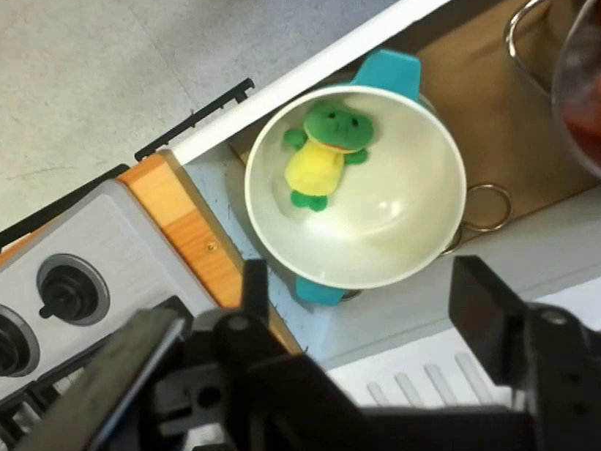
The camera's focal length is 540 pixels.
Question: So how far is the point at (99, 405) from the green-and-yellow frog plush at pixel (320, 158) in mm? Don't guess: give "N/A" if it isn't shown.
Answer: ~272 millimetres

Question: Give the 3D distance separating the point at (344, 253) and the white pot at pixel (459, 179). (Unit: mm)
Don't guess: give "N/A" if it isn't shown.
Answer: ~97 millimetres

Question: Along the viewing direction, how far away is the point at (290, 93) in mm?
Answer: ~282 millimetres

